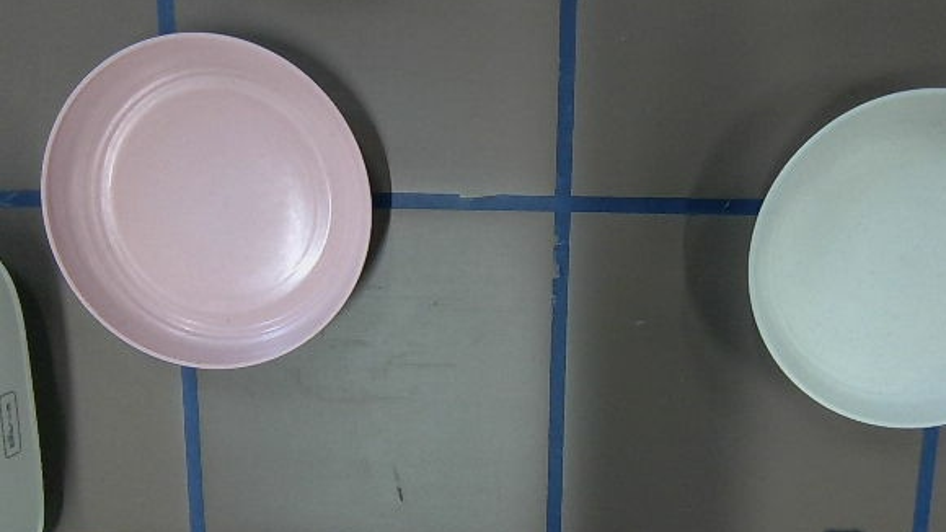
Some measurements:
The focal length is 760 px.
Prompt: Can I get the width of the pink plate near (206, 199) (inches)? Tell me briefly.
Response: The width of the pink plate near (206, 199) is 8.1 inches.

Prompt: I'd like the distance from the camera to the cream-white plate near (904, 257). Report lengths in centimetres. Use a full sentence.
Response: The z-distance from the camera to the cream-white plate near (904, 257) is 46.9 centimetres.

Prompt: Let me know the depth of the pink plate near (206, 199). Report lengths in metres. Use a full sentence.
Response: From where the picture was taken, the pink plate near (206, 199) is about 0.484 metres away.

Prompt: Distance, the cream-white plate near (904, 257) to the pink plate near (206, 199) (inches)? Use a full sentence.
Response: A straight line from the cream-white plate near (904, 257) to the pink plate near (206, 199) would be 17.2 inches long.

